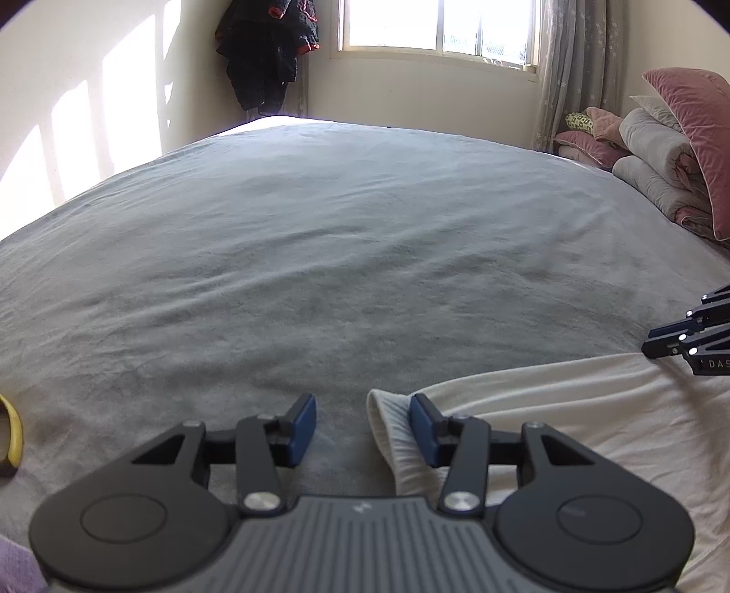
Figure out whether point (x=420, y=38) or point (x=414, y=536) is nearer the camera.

Point (x=414, y=536).

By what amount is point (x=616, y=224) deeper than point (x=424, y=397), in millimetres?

Roughly 350 millimeters.

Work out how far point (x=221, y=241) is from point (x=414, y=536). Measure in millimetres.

Roughly 330 millimeters.

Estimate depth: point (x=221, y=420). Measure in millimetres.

Roughly 158 millimeters.

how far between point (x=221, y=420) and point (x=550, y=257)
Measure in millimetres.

Roughly 349 millimeters.

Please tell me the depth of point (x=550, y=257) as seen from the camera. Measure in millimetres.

Roughly 330 millimeters.

